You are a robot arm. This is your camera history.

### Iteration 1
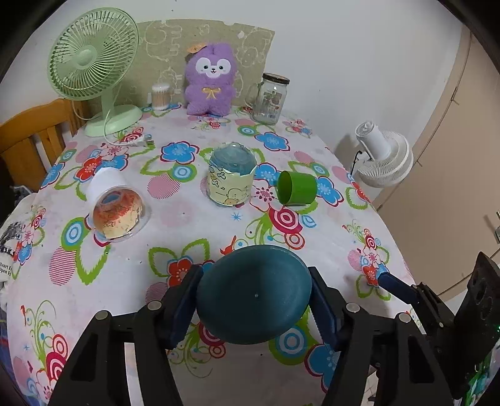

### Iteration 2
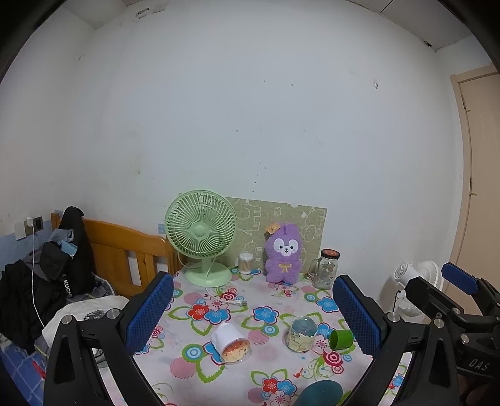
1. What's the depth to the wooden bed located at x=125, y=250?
Around 753 millimeters
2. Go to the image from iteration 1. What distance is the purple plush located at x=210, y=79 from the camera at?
Around 388 millimeters
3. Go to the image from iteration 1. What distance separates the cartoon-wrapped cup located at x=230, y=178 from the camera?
Around 231 millimeters
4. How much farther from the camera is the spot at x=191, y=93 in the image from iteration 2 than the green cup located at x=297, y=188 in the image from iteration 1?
379 millimeters
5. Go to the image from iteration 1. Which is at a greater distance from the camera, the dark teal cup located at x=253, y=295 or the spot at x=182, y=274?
The spot at x=182, y=274
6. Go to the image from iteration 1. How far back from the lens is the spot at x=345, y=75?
Around 515 millimeters
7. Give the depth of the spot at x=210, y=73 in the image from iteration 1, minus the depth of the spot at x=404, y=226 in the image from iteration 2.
-378 millimeters
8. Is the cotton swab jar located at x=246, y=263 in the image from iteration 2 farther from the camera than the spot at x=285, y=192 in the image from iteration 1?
Yes
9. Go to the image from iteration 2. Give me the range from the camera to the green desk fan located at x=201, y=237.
Around 540 millimeters
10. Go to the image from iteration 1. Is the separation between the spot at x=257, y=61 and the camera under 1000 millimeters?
Yes
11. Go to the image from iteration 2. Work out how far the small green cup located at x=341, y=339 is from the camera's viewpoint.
Around 348 millimeters
